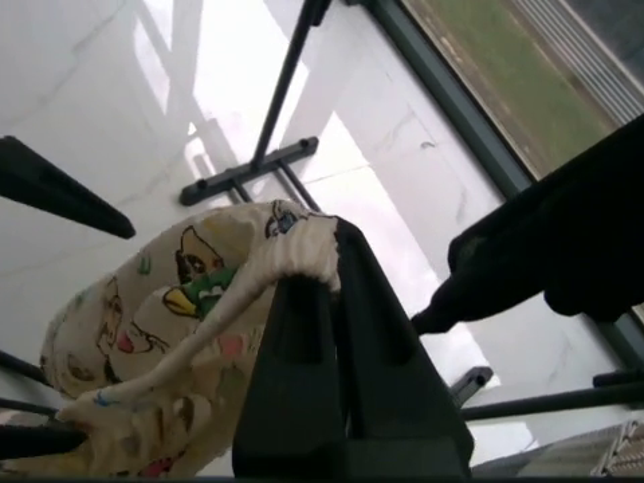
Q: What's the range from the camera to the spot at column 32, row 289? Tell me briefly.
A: It's roughly 80.0 centimetres from the lens.
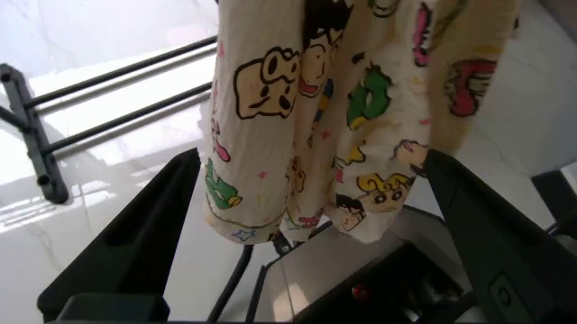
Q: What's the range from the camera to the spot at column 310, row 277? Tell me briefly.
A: It's roughly 50.3 centimetres from the lens.
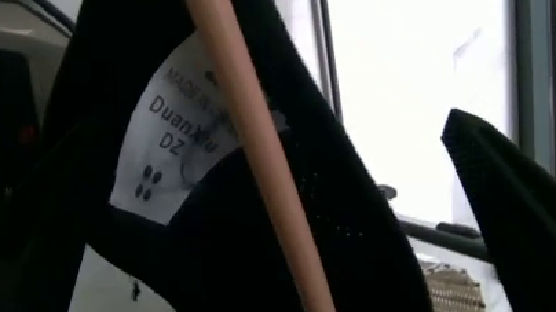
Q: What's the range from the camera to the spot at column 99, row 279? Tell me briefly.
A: It's roughly 99.7 centimetres from the lens.
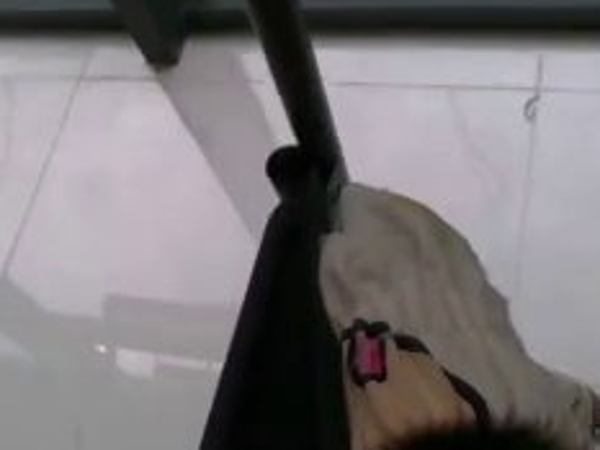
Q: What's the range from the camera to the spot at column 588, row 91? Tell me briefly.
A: It's roughly 125.6 centimetres from the lens.
